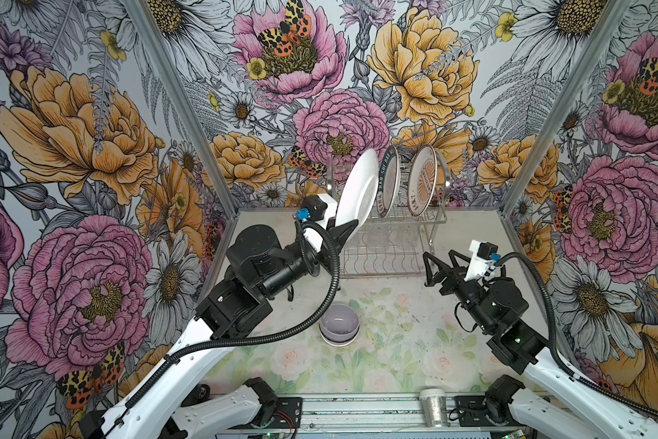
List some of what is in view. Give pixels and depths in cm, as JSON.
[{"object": "pink patterned bowl", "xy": [332, 343], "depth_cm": 80.7}, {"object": "white cylinder on rail", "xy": [435, 406], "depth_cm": 72.2}, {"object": "green circuit board", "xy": [269, 437], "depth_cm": 71.6}, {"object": "pink patterned white plate", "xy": [420, 178], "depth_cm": 86.3}]
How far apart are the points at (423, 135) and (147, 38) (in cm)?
85.3
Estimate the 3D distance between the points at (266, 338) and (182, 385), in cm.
14.5
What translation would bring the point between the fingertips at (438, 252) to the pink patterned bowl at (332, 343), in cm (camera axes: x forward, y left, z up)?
9.3, 26.9, -26.0
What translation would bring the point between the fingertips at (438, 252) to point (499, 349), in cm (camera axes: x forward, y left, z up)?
-16.4, -7.2, -17.4
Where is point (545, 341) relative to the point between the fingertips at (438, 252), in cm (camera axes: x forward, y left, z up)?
-17.4, -15.3, -15.6
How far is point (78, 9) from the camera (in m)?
0.59
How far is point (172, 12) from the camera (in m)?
0.76
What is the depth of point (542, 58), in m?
0.85
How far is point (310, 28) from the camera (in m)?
0.79
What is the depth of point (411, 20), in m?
0.78
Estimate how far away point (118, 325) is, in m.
0.68
